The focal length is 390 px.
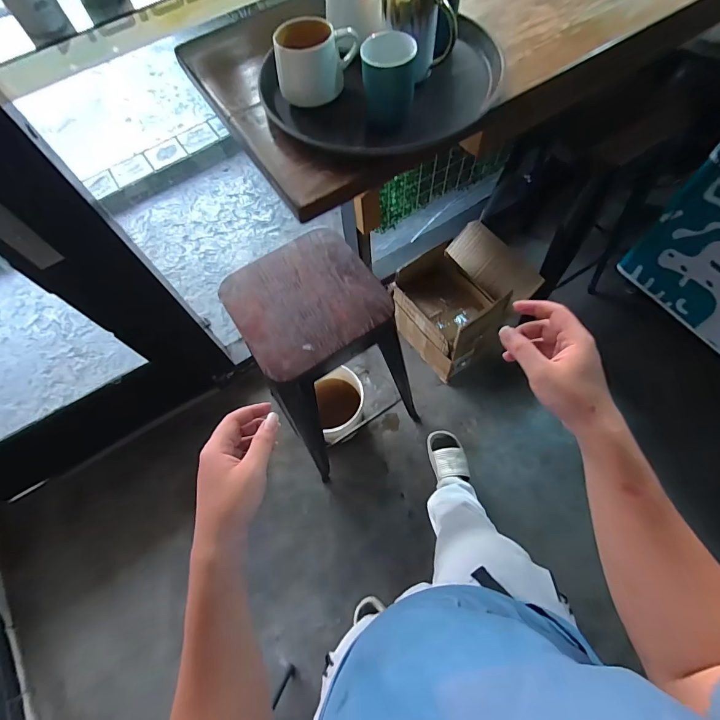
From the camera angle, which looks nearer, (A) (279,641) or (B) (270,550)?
(A) (279,641)

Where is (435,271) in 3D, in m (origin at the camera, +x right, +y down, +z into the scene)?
(0.281, -0.329, 1.428)

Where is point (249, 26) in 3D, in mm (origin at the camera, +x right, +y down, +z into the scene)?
(-220, -662, 764)

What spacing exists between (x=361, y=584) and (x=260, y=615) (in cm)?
34.2

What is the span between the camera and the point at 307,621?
4.068 ft

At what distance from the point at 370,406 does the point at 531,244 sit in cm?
99.4

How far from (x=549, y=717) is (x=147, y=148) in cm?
272.9

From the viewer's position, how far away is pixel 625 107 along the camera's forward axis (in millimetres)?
1071

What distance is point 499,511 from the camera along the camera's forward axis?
1.396 metres

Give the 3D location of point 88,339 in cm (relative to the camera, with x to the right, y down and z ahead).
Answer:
(-122.8, -9.3, 174.5)

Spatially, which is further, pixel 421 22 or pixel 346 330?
pixel 346 330

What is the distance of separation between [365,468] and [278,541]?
398 millimetres

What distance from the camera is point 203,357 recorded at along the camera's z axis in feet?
4.547

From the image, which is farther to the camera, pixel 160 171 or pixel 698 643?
pixel 160 171

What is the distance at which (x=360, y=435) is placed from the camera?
148.5 cm

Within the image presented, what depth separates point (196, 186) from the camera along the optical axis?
6.871 ft

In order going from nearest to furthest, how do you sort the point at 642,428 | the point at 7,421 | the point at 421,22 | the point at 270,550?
1. the point at 421,22
2. the point at 270,550
3. the point at 7,421
4. the point at 642,428

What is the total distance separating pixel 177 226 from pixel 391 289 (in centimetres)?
129.4

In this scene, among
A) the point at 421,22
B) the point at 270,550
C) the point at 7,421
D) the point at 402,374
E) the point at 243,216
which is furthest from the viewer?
the point at 243,216

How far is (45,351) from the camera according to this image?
1.770 meters

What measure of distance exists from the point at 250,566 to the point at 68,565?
2.096 feet

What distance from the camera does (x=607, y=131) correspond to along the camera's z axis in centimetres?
112.5

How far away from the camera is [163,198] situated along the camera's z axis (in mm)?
2064
